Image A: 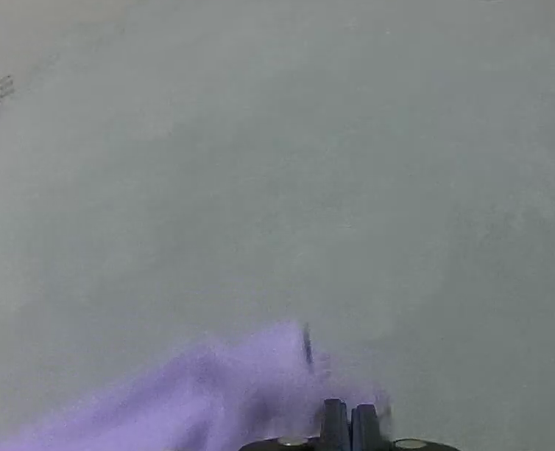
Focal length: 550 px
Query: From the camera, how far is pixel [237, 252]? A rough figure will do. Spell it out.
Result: Two hundred eighty-four millimetres
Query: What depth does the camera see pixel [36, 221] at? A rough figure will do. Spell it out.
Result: Four hundred twelve millimetres
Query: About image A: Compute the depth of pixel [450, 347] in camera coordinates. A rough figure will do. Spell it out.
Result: One hundred ninety millimetres
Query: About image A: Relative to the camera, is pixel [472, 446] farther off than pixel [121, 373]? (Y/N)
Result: N
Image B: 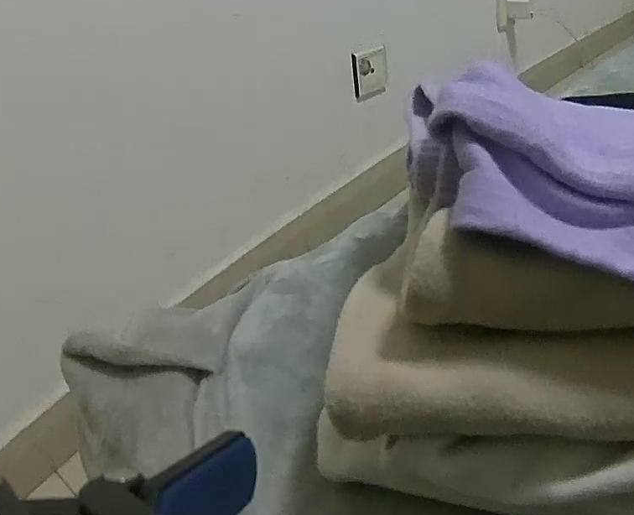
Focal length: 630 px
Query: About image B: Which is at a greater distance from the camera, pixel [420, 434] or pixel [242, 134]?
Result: Pixel [242, 134]
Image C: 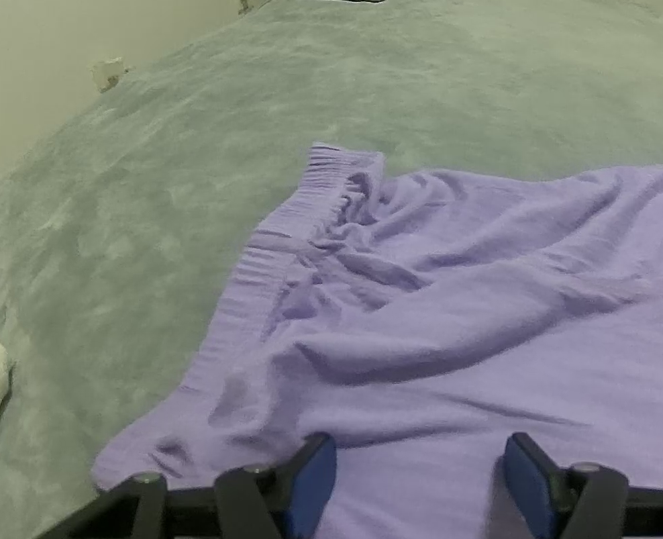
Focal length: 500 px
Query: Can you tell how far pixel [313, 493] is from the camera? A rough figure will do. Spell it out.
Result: One hundred eleven millimetres
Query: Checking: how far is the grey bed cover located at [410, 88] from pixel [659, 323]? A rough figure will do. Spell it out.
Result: Two hundred ninety-five millimetres
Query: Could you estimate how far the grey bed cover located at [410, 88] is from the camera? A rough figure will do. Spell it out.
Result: Four hundred eight millimetres
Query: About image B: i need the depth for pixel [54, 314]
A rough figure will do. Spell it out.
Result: One thousand seven millimetres
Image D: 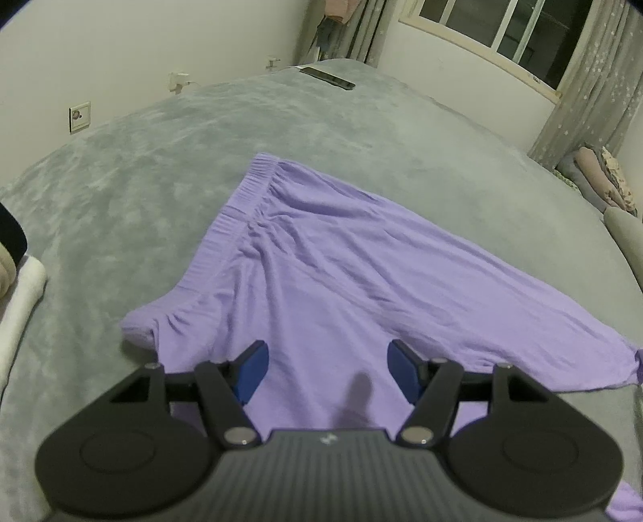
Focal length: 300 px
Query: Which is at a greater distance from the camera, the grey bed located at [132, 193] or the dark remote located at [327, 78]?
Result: The dark remote
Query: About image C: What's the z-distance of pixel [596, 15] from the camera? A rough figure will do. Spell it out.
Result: Seven hundred ninety-eight millimetres
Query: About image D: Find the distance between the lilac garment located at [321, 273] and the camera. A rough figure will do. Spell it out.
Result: Two hundred fifteen millimetres
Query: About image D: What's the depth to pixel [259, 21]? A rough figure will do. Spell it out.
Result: One thousand two hundred forty-one millimetres
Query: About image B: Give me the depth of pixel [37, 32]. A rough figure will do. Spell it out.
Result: Eight hundred forty-one millimetres
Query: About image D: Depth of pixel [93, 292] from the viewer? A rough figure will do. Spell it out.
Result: One hundred forty-six millimetres
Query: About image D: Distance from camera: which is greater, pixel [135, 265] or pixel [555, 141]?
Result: Pixel [555, 141]
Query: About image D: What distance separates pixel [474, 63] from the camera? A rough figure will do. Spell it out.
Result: One thousand six hundred eighty-three millimetres
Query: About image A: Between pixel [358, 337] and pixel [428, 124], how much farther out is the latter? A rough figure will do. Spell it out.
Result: One hundred twenty-four millimetres
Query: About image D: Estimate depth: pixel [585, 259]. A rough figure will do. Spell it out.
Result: Four hundred seventy-four millimetres
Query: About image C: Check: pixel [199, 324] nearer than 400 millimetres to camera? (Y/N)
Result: Y
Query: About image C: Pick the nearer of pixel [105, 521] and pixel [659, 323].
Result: Pixel [105, 521]
